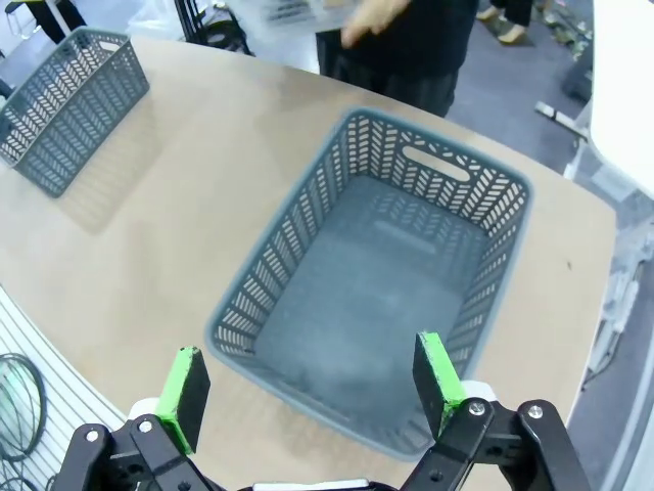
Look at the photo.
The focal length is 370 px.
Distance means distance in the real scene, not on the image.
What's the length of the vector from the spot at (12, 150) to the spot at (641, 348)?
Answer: 222.5cm
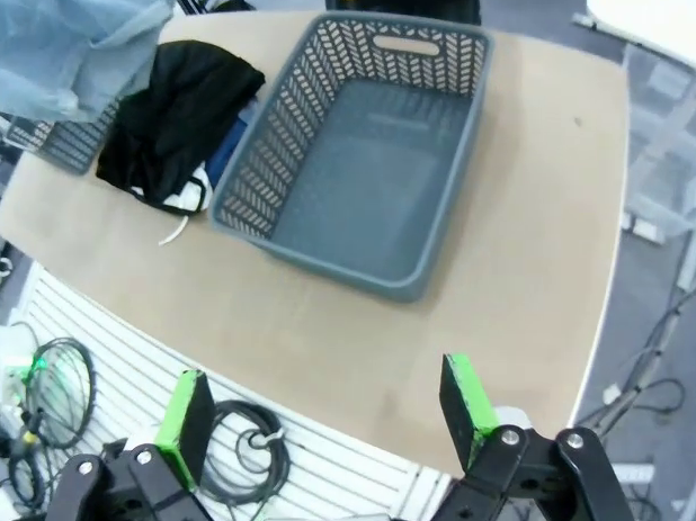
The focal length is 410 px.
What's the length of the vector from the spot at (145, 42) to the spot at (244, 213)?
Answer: 24.3cm
